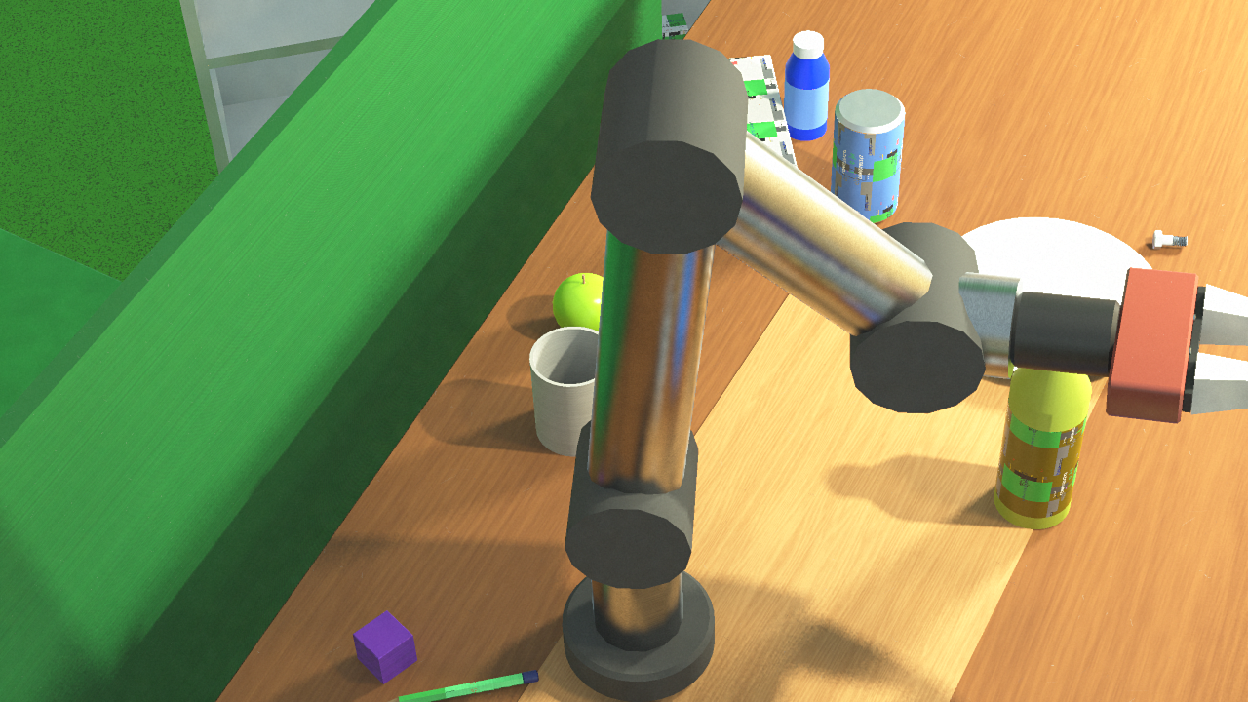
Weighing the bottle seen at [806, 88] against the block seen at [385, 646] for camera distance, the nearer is the block.
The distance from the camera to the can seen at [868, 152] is 6.3 feet.
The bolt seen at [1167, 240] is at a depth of 6.4 feet.
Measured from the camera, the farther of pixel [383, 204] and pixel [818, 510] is pixel [383, 204].
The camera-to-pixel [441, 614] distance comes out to 5.5 feet.
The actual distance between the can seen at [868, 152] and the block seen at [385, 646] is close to 2.2 feet.
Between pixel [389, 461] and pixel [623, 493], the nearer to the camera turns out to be pixel [623, 493].
